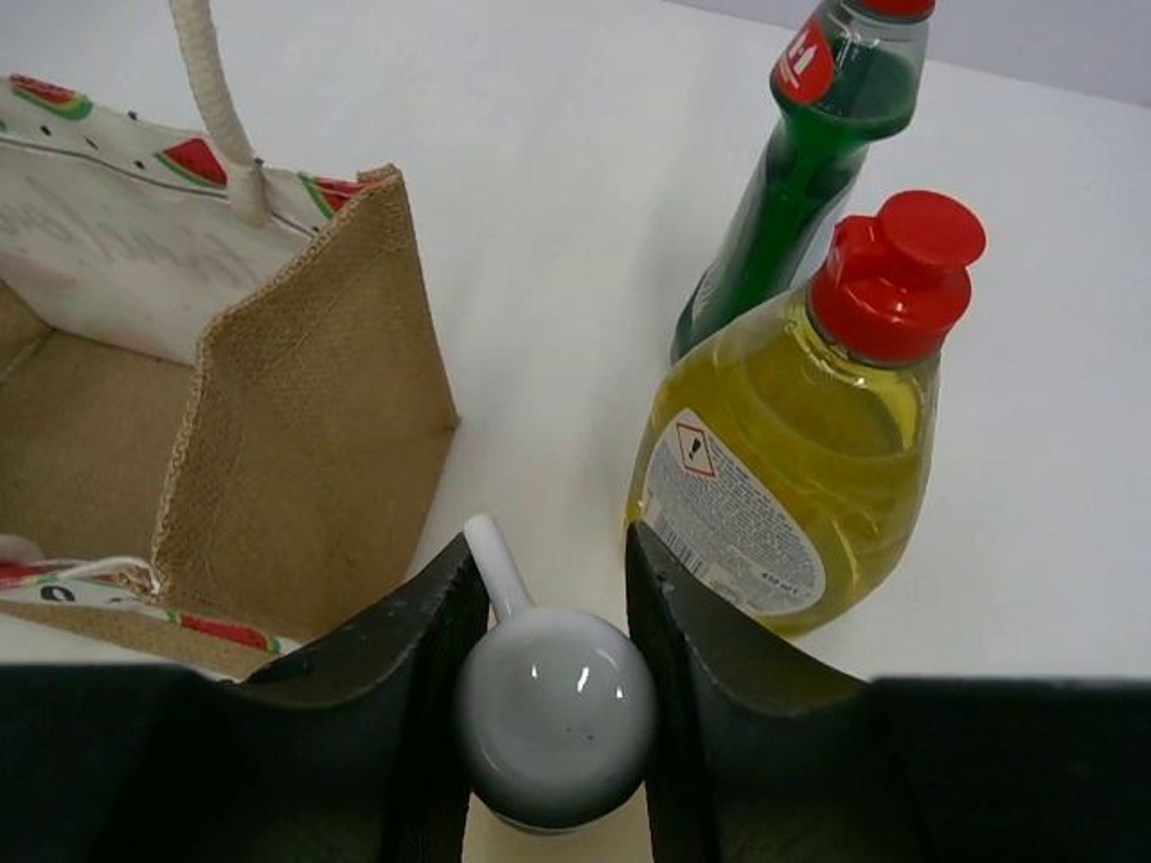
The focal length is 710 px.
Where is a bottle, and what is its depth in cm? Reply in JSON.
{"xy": [785, 459], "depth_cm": 18.2}
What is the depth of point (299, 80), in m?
0.474
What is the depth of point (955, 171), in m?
0.462
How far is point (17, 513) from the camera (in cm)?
30.7
